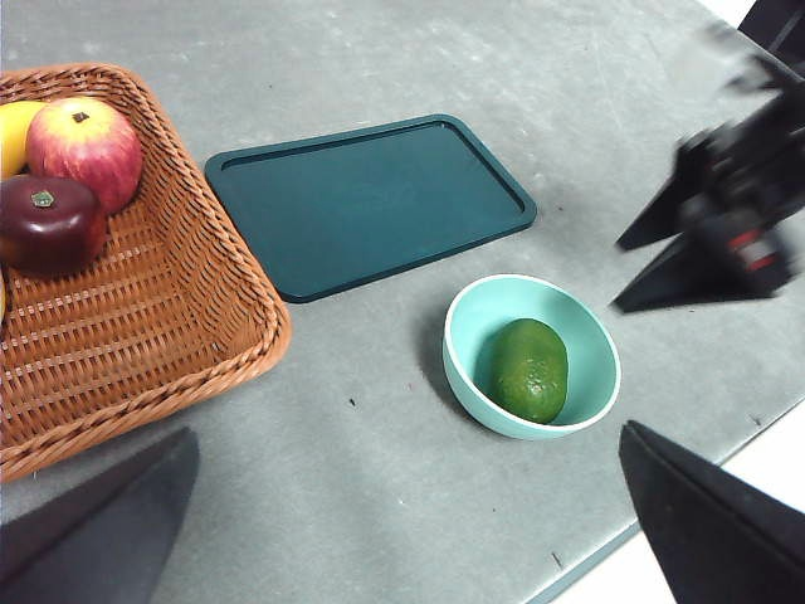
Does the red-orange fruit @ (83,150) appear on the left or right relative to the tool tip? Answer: Left
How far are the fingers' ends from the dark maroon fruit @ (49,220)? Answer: 30.3 cm
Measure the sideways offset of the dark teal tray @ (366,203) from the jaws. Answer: Left 4.0 cm
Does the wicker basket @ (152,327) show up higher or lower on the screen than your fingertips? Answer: Higher
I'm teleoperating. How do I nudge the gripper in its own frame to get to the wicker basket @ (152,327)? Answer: Left 16.7 cm, then down 7.2 cm, then forward 23.2 cm
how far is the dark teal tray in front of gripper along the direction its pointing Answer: 38.6 cm
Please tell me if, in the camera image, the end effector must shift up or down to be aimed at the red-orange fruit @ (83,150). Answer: Up
